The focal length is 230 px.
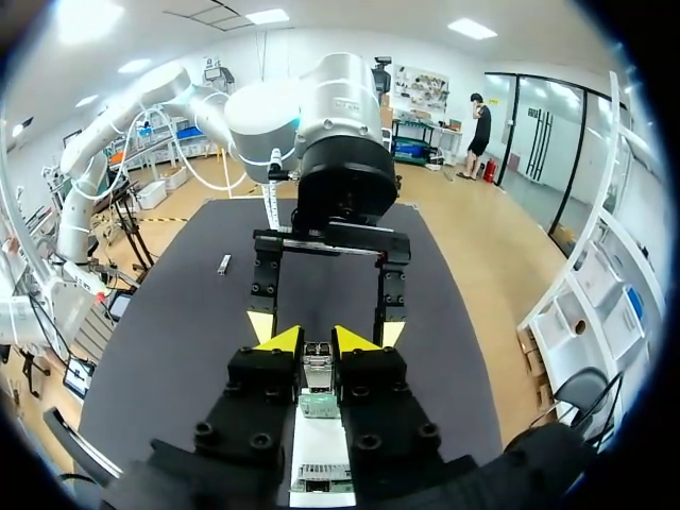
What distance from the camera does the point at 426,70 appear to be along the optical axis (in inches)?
111.73

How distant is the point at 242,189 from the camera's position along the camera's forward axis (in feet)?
8.159

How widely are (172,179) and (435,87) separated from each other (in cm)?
472.1

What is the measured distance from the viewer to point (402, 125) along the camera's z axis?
11.283 ft

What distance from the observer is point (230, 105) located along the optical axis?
0.235 meters

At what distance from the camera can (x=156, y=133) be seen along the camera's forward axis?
3.219 m

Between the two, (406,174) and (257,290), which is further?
(406,174)

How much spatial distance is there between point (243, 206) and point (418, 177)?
9.632 ft

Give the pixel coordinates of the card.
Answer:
(319, 475)

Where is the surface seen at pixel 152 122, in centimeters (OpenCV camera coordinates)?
(-373.0, -270.0, 315.6)

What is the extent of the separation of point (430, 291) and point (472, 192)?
124.40 inches

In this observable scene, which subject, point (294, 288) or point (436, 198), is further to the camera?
point (436, 198)

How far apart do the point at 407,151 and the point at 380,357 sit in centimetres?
399.8

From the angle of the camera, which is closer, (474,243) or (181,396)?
(181,396)

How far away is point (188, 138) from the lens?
11.291 feet

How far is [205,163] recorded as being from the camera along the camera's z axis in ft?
11.527

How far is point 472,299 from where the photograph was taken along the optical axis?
1.275 m

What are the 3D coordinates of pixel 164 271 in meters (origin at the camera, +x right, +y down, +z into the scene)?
(-0.367, 0.053, 0.412)

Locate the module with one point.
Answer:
[317, 370]
